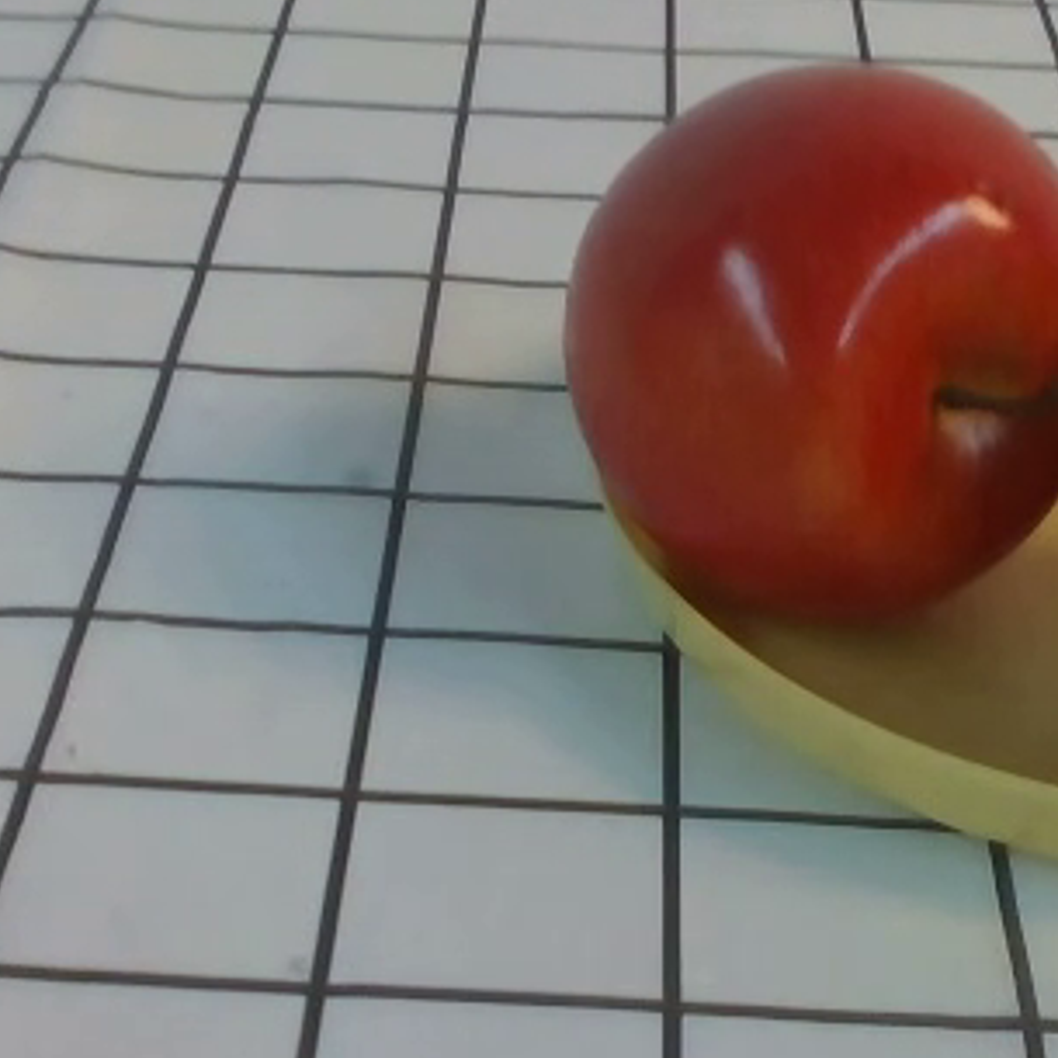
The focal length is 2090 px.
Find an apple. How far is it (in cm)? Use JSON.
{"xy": [841, 338], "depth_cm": 29.3}
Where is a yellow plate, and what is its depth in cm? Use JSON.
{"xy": [979, 712], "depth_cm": 33.3}
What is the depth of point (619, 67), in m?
0.521
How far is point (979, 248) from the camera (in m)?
0.294
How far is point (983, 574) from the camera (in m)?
0.359
